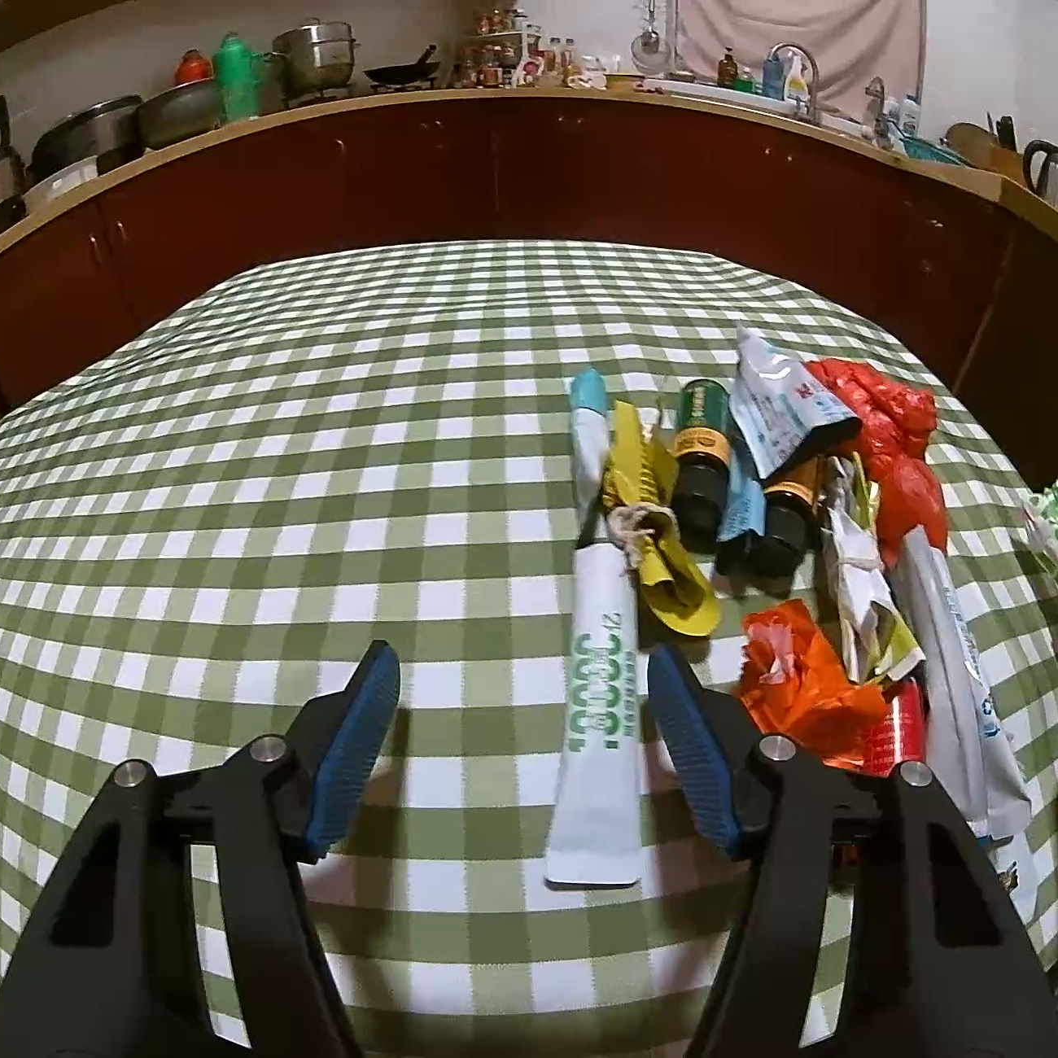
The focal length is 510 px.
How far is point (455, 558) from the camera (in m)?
0.164
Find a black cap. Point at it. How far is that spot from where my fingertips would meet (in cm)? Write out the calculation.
Where the fingertips would meet: at (526, 659), depth ~ 13.1 cm
Black cap: at (698, 501), depth ~ 15.4 cm
Forward = object depth - fingertip depth = 15.4 - 13.1 = 2.3 cm
Right of the fingertips ~ 5.5 cm
Down from the fingertips ~ -4.3 cm
Total distance = sqrt(forward**2 + right**2 + down**2) = sqrt(2.3**2 + 5.5**2 + (-4.3)**2) = 7.4 cm
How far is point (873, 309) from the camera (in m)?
1.271
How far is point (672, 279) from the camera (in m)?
0.366
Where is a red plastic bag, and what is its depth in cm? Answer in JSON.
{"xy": [911, 490], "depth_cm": 13.7}
